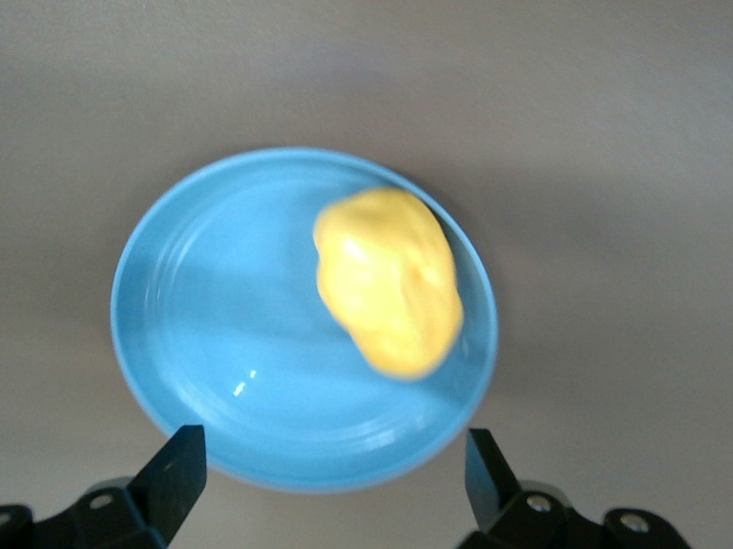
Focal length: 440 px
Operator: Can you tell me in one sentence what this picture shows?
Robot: A lumpy, smooth yellow object sits on a round blue plate on a plain greyish surface, with two black gripper fingers reaching in from the bottom corners.
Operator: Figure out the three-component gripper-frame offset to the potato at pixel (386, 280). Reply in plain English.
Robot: For the jaws to reach the potato at pixel (386, 280), they need to travel 0.7 inches right, 2.2 inches up and 1.0 inches forward.
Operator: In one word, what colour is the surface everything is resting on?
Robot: Grey
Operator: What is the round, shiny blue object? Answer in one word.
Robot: Plate
